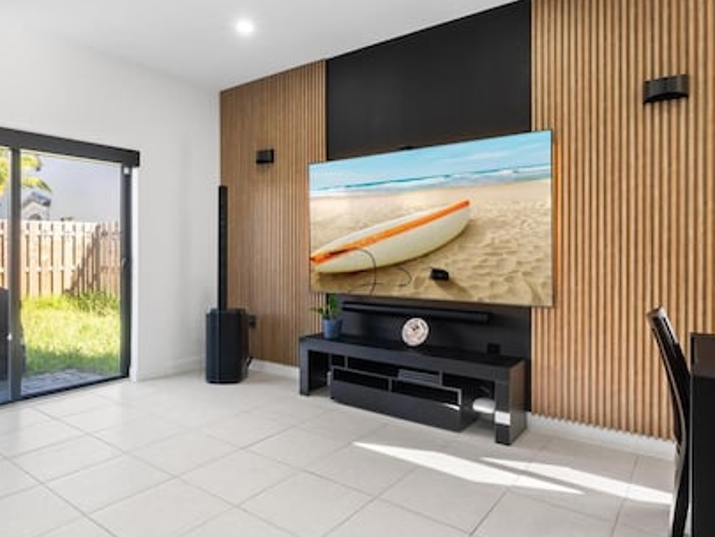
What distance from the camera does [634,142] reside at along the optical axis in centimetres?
324

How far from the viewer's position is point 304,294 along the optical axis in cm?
486

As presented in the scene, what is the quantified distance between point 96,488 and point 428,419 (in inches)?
87.7

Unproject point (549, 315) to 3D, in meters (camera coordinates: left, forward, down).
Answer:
(-1.34, 3.59, 0.32)

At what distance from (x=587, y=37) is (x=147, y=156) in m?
3.92

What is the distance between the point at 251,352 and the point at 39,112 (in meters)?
3.05

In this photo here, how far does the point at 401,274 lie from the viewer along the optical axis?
416 cm

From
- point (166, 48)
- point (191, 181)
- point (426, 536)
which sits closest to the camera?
point (426, 536)

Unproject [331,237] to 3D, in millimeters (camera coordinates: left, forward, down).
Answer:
(266, 4533, -295)

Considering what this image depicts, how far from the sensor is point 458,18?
388 centimetres

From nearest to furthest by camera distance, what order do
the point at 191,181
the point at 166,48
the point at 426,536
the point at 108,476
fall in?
1. the point at 426,536
2. the point at 108,476
3. the point at 166,48
4. the point at 191,181

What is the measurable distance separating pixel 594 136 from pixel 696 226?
0.82 m

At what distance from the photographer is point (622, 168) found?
10.8 feet

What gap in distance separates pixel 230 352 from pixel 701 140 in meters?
3.98

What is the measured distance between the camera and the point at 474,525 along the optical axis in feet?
7.82

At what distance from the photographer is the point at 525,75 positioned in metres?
3.64

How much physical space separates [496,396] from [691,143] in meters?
1.97

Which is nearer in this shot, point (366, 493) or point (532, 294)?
point (366, 493)

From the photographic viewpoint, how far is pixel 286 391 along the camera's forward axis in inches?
177

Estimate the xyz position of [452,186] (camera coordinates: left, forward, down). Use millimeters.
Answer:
(-730, 3873, -651)

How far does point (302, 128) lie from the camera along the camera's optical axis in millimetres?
4776

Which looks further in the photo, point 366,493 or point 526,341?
point 526,341
